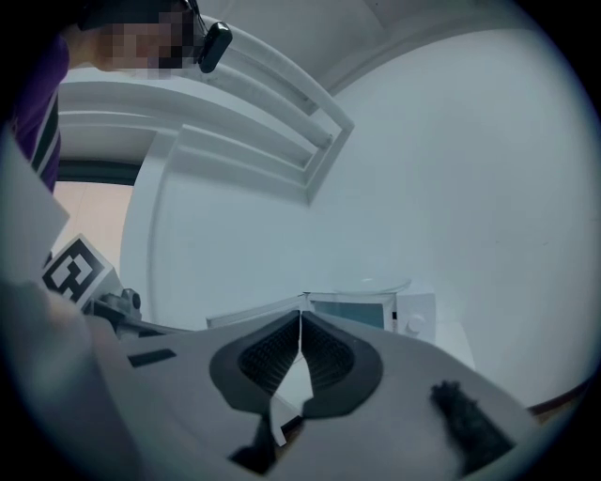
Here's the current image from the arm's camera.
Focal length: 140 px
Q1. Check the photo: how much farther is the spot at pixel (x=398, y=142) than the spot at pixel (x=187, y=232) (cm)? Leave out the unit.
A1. 8.7

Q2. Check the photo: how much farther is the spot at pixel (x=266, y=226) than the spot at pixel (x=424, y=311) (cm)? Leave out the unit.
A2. 54.6

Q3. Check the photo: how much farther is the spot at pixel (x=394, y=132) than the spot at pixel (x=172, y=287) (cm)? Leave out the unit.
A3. 18.0

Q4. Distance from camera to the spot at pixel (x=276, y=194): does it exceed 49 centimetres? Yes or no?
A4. yes

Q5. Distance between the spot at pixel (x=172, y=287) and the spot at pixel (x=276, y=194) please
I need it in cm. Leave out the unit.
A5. 76.1

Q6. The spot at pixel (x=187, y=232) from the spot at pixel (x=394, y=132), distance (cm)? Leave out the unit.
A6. 117.7

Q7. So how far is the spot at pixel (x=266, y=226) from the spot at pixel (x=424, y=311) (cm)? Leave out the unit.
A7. 77.0

